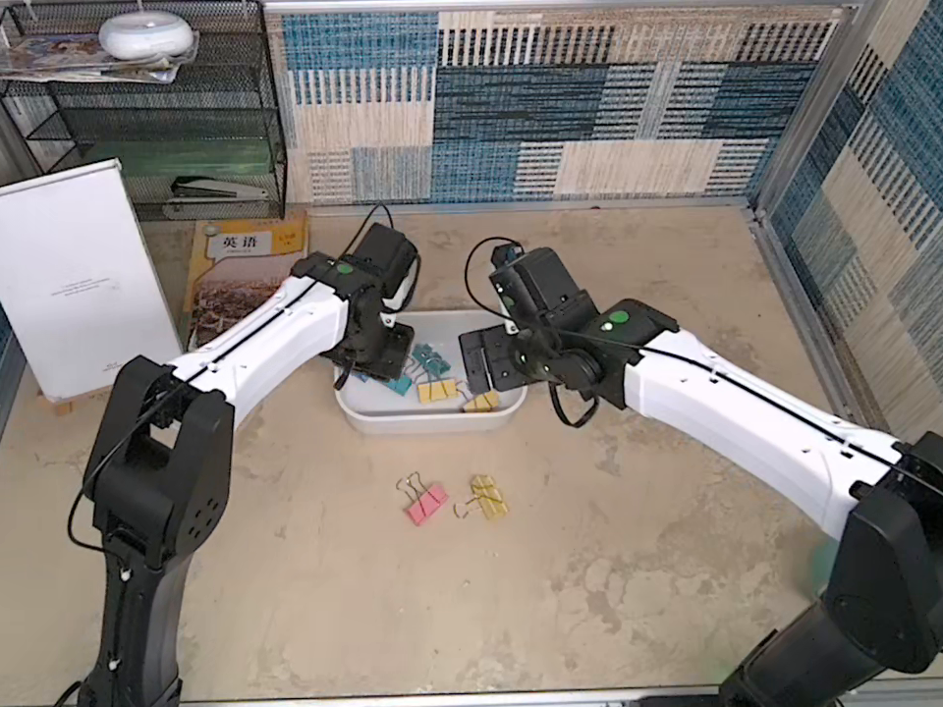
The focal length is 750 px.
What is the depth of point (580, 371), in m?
0.604
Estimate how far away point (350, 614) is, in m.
0.838
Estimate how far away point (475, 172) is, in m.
1.220
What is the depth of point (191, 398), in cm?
54.6
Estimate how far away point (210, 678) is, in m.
0.803
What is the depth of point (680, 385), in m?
0.553
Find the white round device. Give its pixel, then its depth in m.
(147, 36), 0.881 m
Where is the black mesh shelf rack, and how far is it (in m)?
(202, 144), 1.115 m
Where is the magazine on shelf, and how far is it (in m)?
(82, 58), 0.917 m
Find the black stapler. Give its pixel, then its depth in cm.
(191, 185), 112.4 cm
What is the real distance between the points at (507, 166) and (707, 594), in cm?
67.8
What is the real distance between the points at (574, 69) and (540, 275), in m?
0.536
